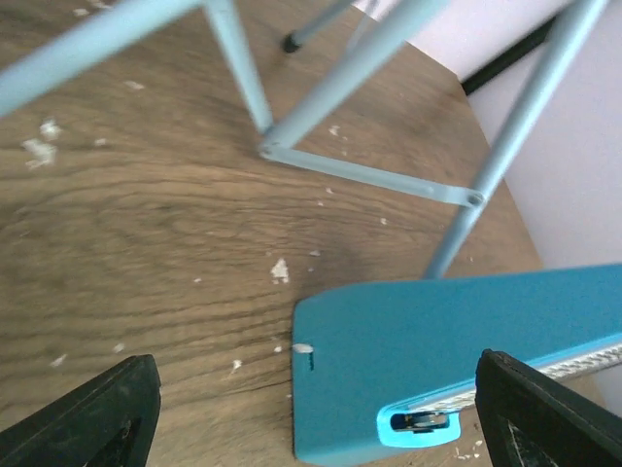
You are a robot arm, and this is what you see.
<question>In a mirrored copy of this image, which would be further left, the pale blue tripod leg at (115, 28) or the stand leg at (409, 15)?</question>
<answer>the stand leg</answer>
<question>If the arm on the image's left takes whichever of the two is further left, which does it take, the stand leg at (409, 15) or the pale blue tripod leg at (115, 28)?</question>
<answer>the pale blue tripod leg</answer>
